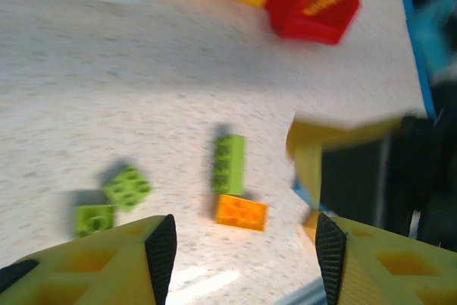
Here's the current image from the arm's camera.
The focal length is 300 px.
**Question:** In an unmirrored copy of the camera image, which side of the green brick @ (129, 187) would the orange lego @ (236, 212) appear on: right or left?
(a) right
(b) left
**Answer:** (a)

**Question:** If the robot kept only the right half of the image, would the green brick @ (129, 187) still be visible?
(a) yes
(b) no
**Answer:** (b)

